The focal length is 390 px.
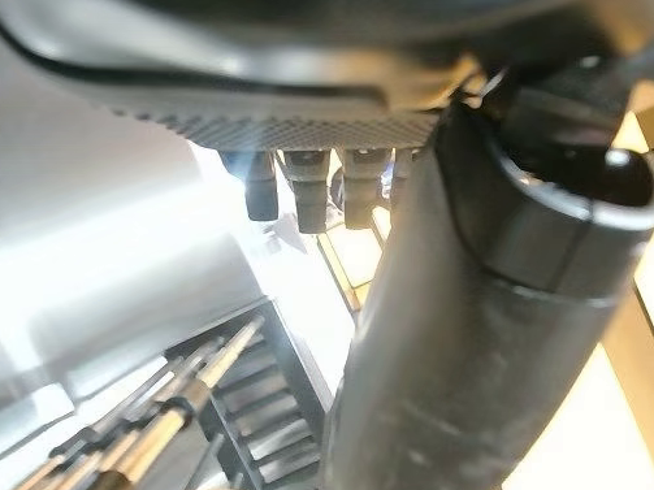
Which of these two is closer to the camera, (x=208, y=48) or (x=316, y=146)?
(x=208, y=48)

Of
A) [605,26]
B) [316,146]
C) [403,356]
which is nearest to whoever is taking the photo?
[605,26]

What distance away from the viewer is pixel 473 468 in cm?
7.3

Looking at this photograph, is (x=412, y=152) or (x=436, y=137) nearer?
(x=436, y=137)

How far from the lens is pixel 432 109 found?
6.8 centimetres

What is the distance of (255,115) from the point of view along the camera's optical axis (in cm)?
8.0

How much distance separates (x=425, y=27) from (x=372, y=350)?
0.181 ft

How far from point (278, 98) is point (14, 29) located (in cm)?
3.9

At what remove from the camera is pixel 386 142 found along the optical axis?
8.6 cm

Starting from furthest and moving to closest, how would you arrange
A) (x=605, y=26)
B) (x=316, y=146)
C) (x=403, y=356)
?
(x=316, y=146), (x=403, y=356), (x=605, y=26)

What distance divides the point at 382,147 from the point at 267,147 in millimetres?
28

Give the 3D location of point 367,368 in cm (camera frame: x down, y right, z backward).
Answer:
(2.5, 0.8, -7.9)

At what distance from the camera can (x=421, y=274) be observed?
61 millimetres

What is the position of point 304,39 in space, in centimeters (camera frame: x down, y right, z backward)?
(-2.9, -0.3, -5.8)

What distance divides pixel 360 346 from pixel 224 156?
2.80 inches

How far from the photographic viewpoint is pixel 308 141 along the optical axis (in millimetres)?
91

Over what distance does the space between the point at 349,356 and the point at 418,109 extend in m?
0.05

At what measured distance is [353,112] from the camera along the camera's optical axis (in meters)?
0.07

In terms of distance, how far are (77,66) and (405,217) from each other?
57mm

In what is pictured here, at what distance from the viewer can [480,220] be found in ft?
0.17

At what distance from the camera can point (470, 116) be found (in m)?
0.06

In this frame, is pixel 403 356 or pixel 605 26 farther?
pixel 403 356

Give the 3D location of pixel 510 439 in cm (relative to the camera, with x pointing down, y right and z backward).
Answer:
(3.5, 3.3, -6.7)
